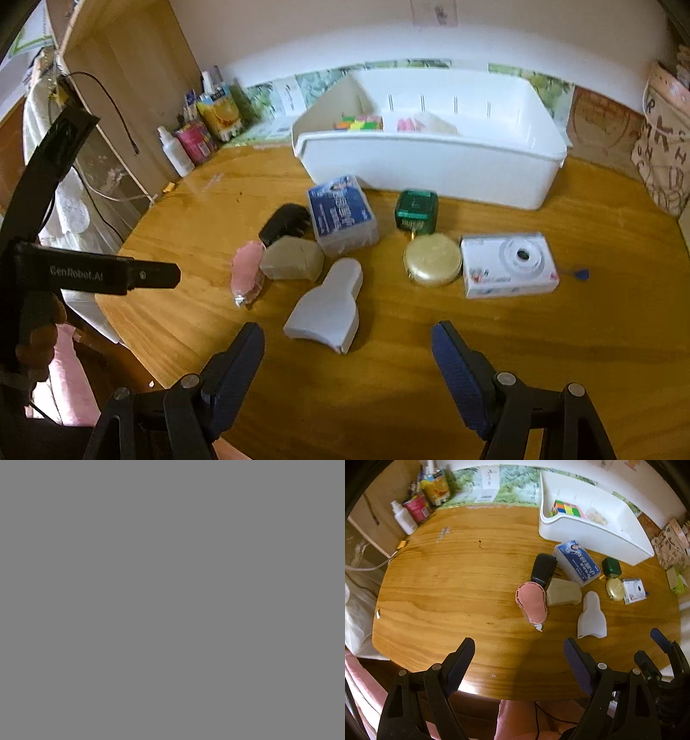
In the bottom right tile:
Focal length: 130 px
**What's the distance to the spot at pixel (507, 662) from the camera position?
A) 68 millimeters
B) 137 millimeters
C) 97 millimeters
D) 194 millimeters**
D) 194 millimeters

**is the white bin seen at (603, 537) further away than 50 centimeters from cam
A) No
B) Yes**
A) No

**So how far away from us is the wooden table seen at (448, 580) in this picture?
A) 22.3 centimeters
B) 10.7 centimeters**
A) 22.3 centimeters

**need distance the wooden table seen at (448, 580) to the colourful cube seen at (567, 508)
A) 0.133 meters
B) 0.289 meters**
B) 0.289 meters

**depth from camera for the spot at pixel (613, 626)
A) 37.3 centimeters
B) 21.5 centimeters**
B) 21.5 centimeters

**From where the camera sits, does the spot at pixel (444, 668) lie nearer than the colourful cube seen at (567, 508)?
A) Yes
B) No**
A) Yes

